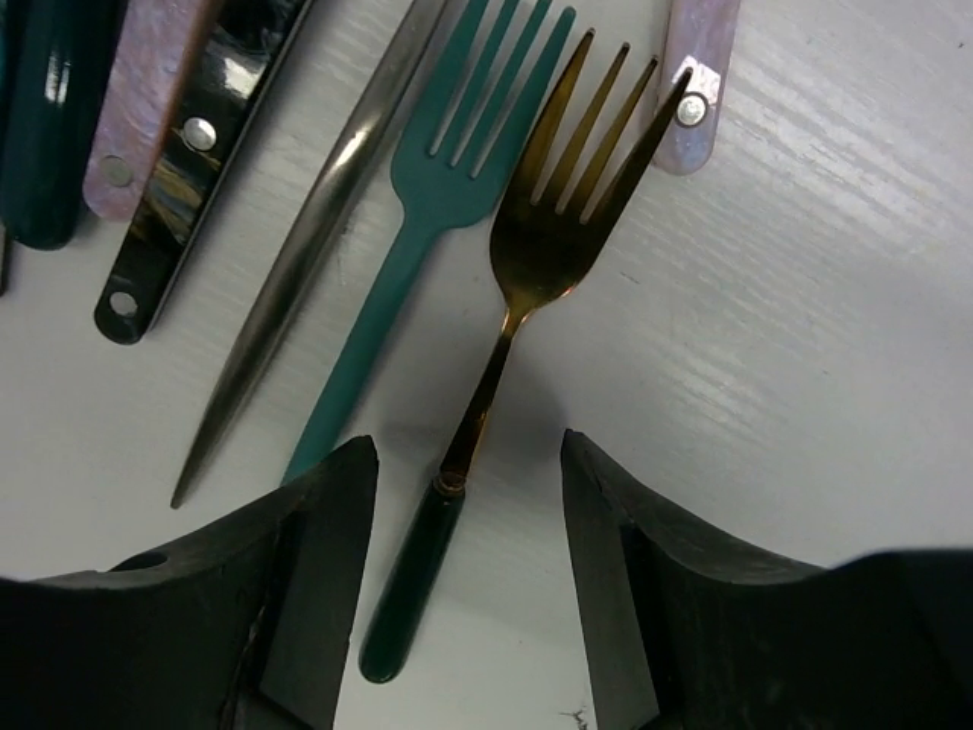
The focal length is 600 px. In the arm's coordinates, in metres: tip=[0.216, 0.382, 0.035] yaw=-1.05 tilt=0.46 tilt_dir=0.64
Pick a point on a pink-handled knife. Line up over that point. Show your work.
Pink-handled knife: pixel (163, 34)
Going straight down, the gripper lands at: (470, 438)
Error right in the image ~ -0.053 m
Error up in the image ~ 0.090 m
Image right, in the arm's axes = (cos(yaw), sin(yaw)) = (cos(-1.05), sin(-1.05)) = (0.498, -0.867)
Image up, in the arm's axes = (-sin(yaw), cos(yaw)) = (0.867, 0.498)
Move = error right * image right + error up * image up = -0.053 * (0.498, -0.867) + 0.090 * (0.867, 0.498) = (0.052, 0.091) m
Goal = tip + move = (0.216, 0.382) + (0.052, 0.091) = (0.268, 0.473) m
Length of the move = sqrt(0.052**2 + 0.091**2) = 0.105 m
Lined up to begin with (within 0.02 m)? 0.105 >= 0.02, so no
